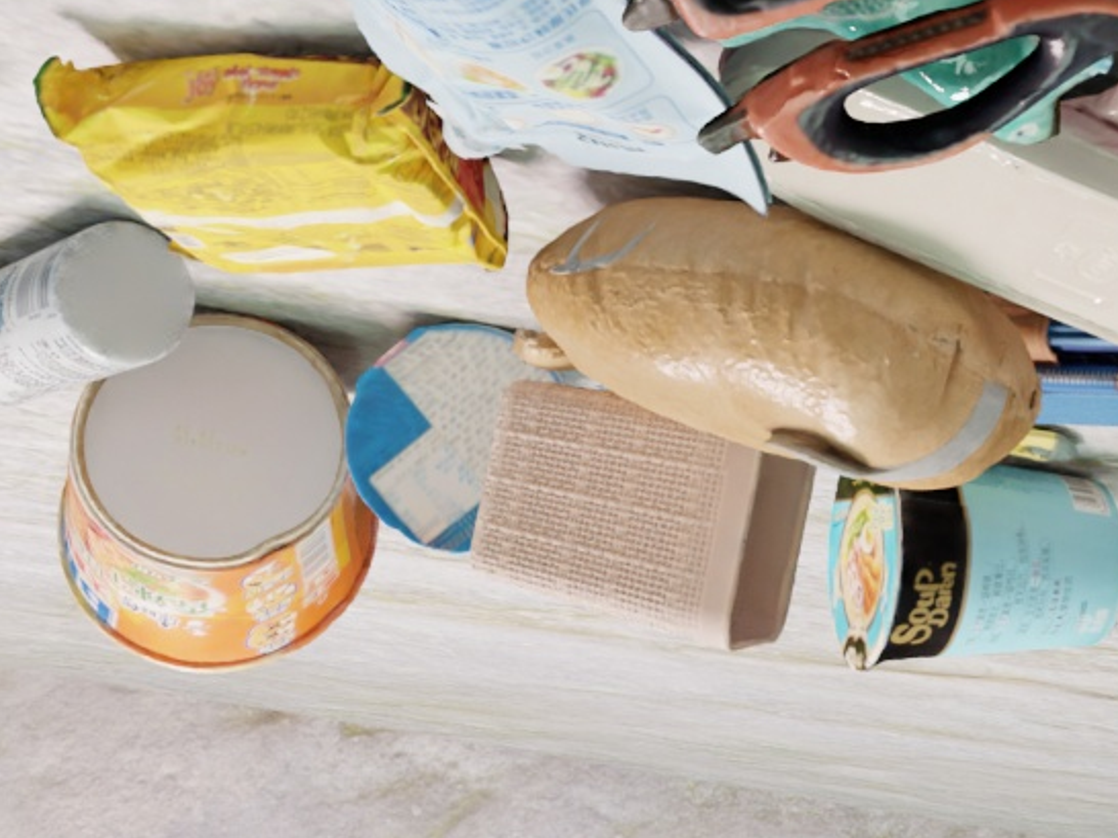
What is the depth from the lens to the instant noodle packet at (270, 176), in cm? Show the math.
Edge pixels: (83, 161), (489, 164)
Real size across the line of sight ≈ 13.0 cm
Size in the image = √((489 - 83)² + (164 - 161)²) = 406 px
Focal length ≈ 1880 px
Distance from the camera = focal length × real size / size in the image = 1880 × 13.0 / 406 = 60.2 cm
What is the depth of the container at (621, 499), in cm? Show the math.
Edge pixels: (488, 464), (796, 565)
Real size across the line of sight ≈ 12.8 cm
Size in the image = √((796 - 488)² + (565 - 464)²) = 324 px
Distance from the camera = focal length × real size / size in the image = 1880 × 12.8 / 324 = 74.3 cm
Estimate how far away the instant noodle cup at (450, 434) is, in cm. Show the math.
Edge pixels: (496, 327), (396, 531)
Real size across the line of sight ≈ 10.2 cm
Size in the image = √((496 - 396)² + (531 - 327)²) = 227 px
Distance from the camera = focal length × real size / size in the image = 1880 × 10.2 / 227 = 84.5 cm
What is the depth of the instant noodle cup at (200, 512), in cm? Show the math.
Edge pixels: (218, 313), (218, 669)
Real size across the line of sight ≈ 16.2 cm
Size in the image = 669 - 313 = 356 px
Distance from the camera = focal length × real size / size in the image = 1880 × 16.2 / 356 = 85.6 cm
